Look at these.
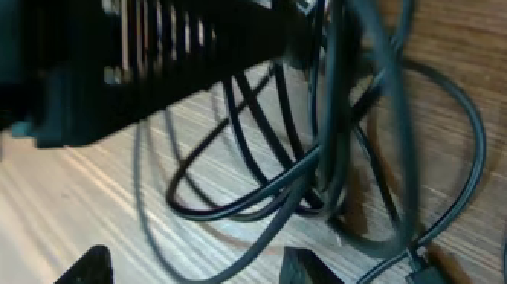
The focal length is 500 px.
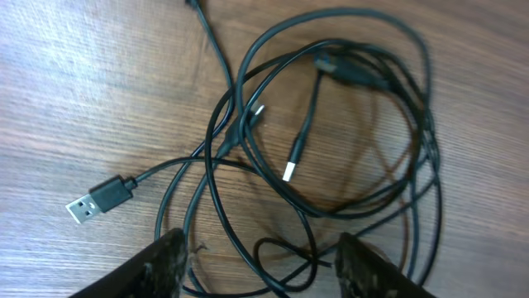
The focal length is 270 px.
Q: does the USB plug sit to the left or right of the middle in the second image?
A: left
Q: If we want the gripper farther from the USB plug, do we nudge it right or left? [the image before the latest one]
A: left
